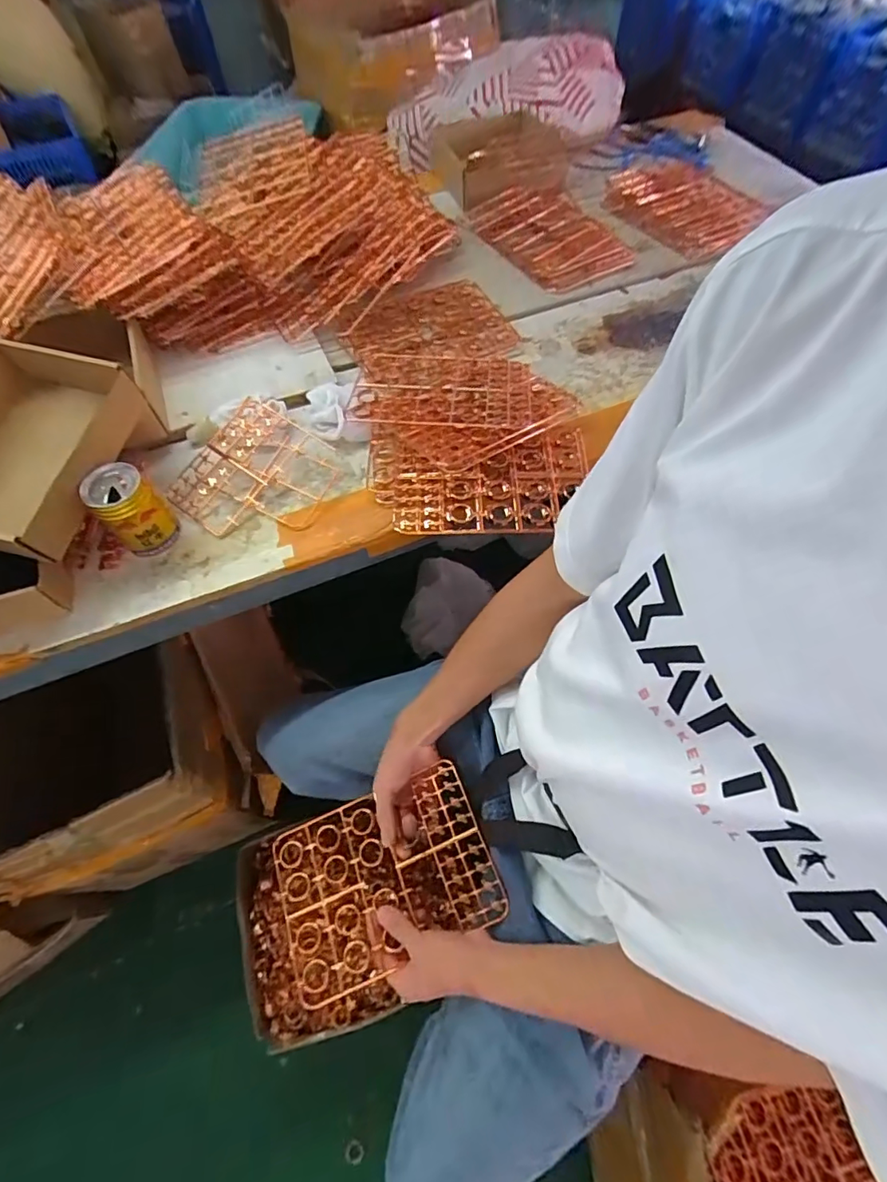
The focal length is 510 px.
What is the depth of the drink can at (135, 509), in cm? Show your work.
Opposite edges: (92, 471), (169, 547)
Physical size ≈ 12.0 cm
Size in the image = √((169 − 92)² + (547 − 471)²) = 108 px
Distance from the camera = focal length × physical size ÷ size in the image = 510 × 12.0 ÷ 108 = 56.7 cm
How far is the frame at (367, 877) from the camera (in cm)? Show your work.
Opposite edges: (285, 936), (484, 840)
Physical size ≈ 23.6 cm
Size in the image = √((484 − 285)² + (936 − 840)²) = 221 px
Distance from the camera = focal length × physical size ÷ size in the image = 510 × 23.6 ÷ 221 = 54.5 cm
